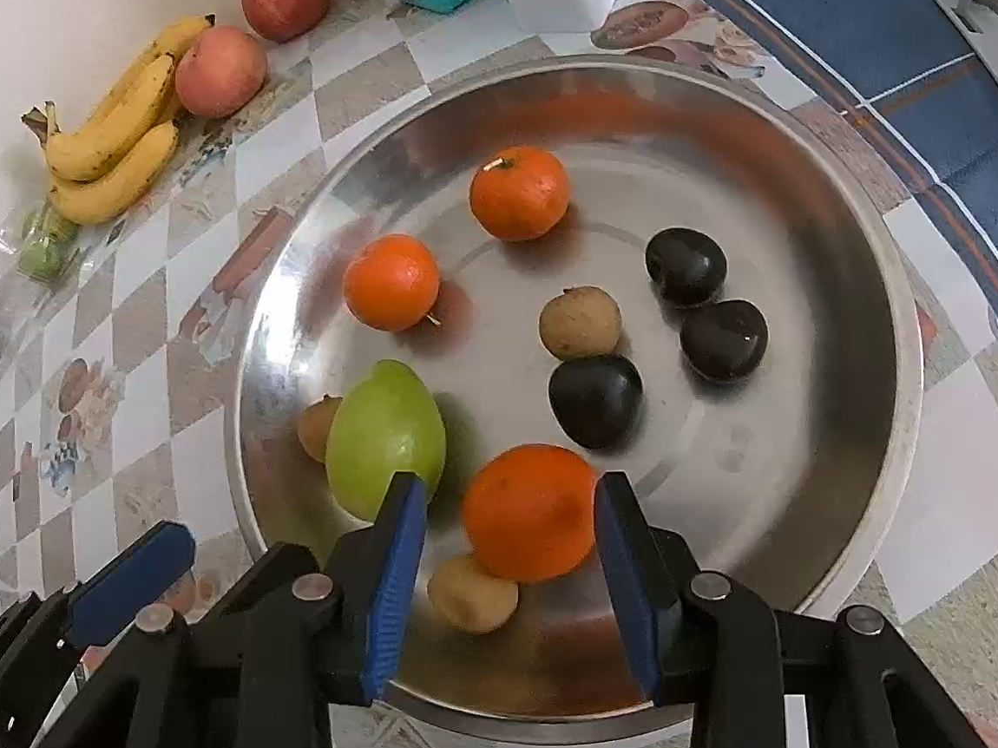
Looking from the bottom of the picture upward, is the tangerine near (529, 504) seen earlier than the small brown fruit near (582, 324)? yes
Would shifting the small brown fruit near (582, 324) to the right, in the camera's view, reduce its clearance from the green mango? no
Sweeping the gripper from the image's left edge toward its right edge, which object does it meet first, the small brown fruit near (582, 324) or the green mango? the green mango
